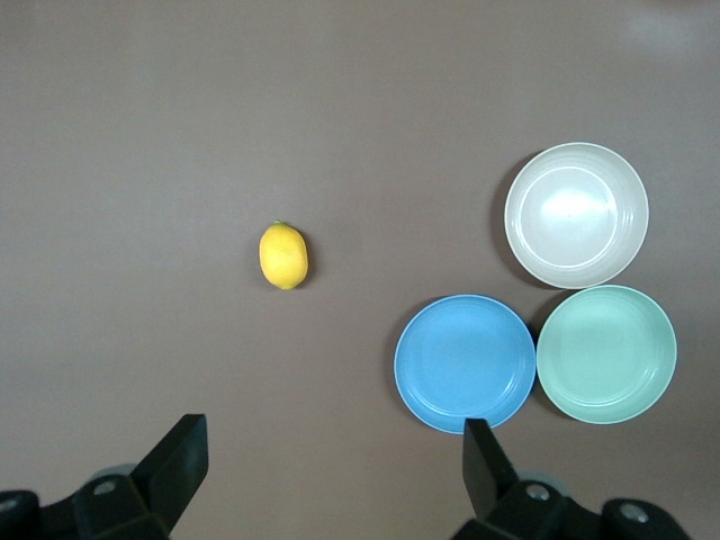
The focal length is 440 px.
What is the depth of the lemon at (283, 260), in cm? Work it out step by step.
True size ~ 9.1 cm
Opposite edges: (278, 220), (288, 288)
Apparent size = sqrt((288 - 278)**2 + (288 - 220)**2) = 69 px
Depth = focal length * true size / apparent size = 440 * 9.1 / 69 = 58.0 cm
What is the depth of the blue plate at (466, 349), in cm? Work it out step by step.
True size ~ 19.5 cm
Opposite edges: (395, 364), (534, 364)
Apparent size = 534 - 395 = 139 px
Depth = focal length * true size / apparent size = 440 * 19.5 / 139 = 61.7 cm
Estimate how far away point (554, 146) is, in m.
0.605
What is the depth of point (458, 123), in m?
0.603
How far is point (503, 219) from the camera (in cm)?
61.4
